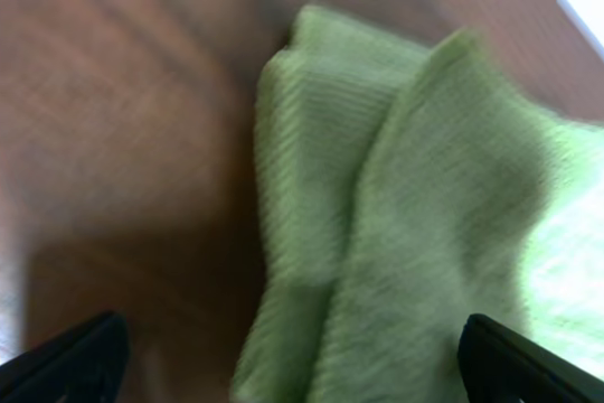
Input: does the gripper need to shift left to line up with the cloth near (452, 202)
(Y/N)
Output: N
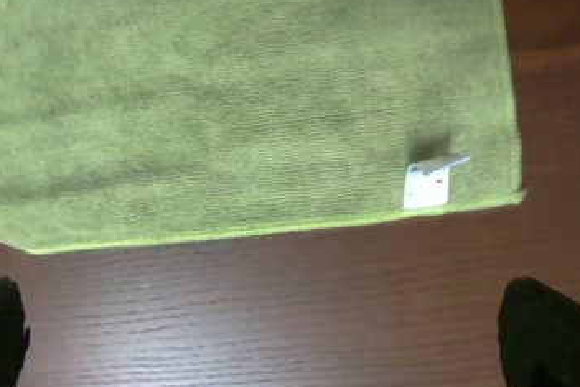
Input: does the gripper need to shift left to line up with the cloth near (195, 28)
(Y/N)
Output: Y
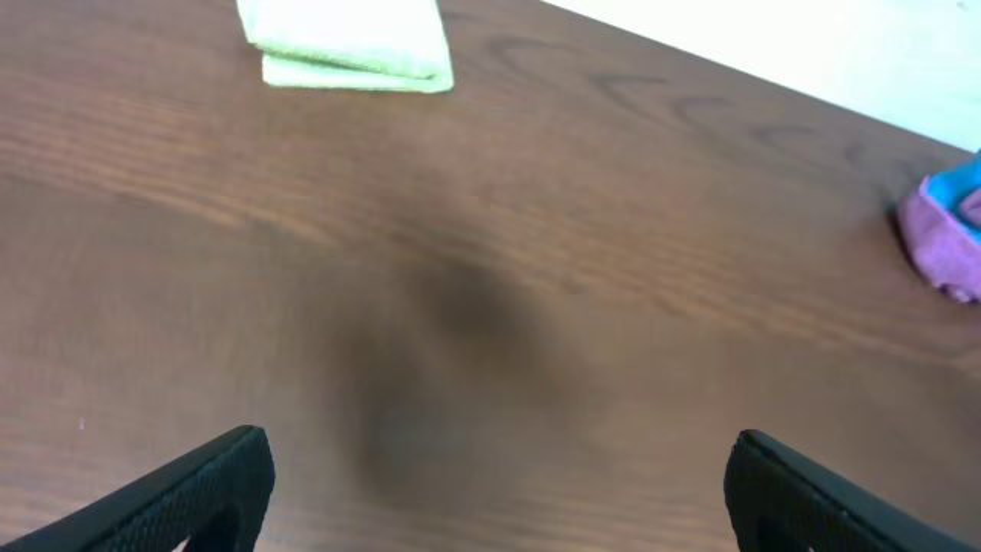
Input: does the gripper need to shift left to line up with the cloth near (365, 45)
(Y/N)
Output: Y
